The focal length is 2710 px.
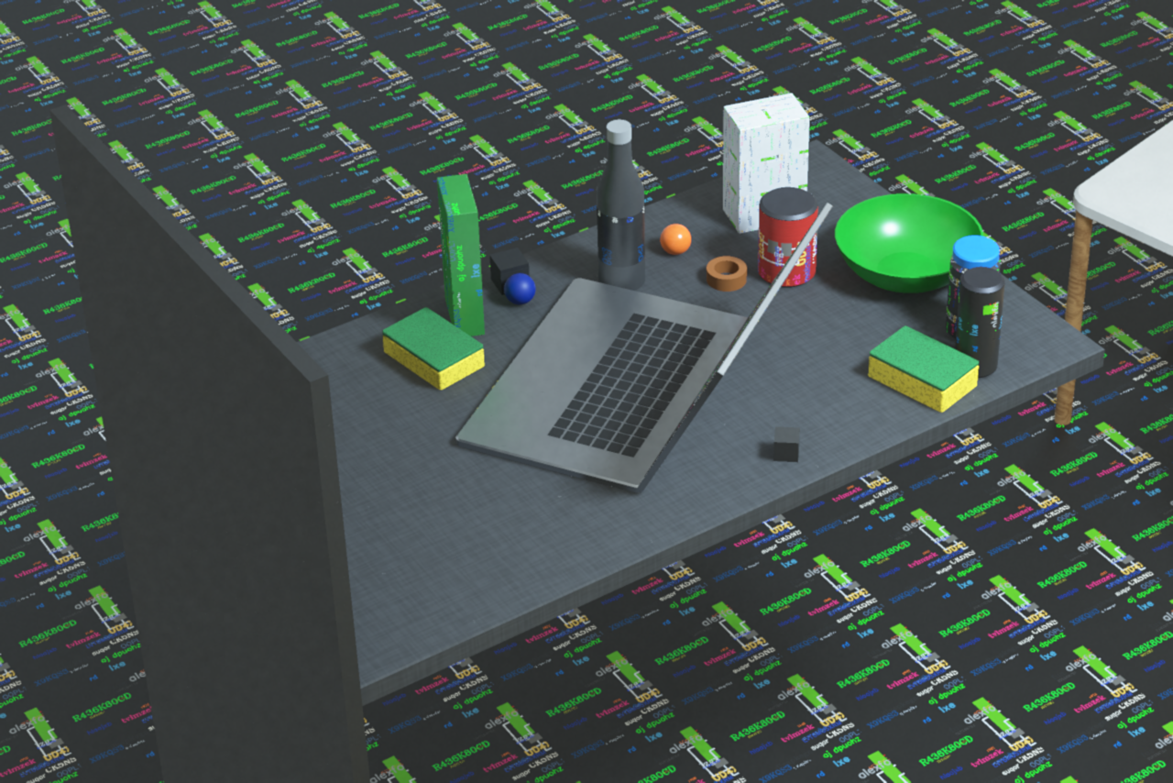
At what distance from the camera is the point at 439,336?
333.9 centimetres

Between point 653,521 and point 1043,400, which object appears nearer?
point 653,521

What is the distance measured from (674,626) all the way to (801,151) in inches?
39.79

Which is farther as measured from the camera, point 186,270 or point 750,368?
point 750,368

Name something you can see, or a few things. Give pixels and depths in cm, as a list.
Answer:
- bottle [620,214]: 338.5 cm

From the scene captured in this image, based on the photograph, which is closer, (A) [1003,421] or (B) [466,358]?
(B) [466,358]

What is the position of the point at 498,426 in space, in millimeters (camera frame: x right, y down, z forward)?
(-104, 42, 3230)

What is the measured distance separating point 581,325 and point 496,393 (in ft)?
0.56

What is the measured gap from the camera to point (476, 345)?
332.2 centimetres

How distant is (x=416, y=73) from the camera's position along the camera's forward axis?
5583 mm

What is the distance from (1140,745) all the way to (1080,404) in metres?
0.82

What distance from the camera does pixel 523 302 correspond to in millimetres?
3428

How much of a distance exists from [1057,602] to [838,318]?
1052 mm

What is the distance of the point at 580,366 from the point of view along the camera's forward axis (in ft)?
10.89

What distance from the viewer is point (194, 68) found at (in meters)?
5.62

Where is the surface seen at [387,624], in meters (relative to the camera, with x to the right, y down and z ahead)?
(-0.219, 0.256, 2.978)

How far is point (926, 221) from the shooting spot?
3.52 meters

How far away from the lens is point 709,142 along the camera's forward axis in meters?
5.35
